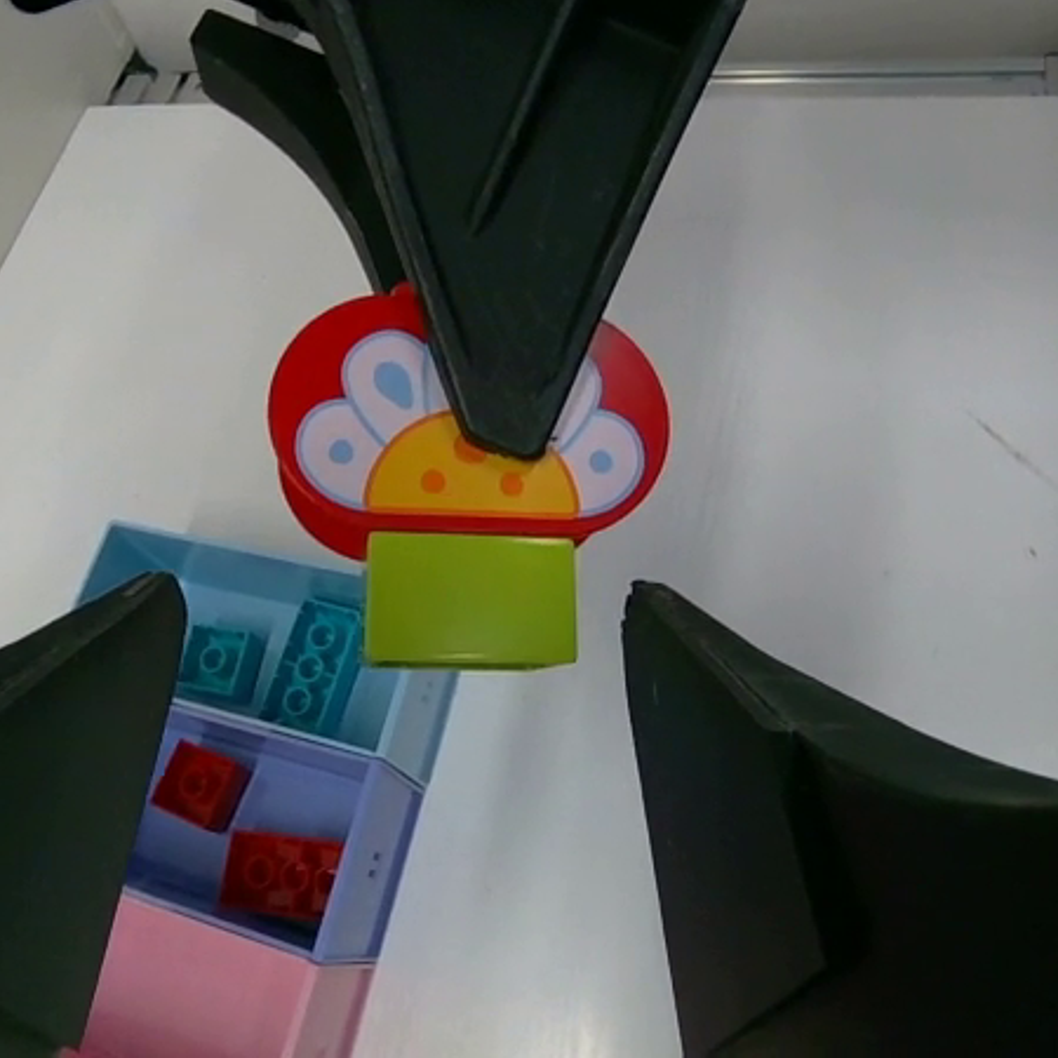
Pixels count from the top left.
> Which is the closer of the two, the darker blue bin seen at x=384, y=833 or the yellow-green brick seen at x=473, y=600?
The yellow-green brick.
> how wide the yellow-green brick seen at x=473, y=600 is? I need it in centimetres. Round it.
2 centimetres.
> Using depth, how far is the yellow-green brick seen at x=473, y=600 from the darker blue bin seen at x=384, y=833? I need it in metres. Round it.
0.26 metres.
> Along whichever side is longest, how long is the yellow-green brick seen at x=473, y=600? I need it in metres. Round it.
0.03 metres.
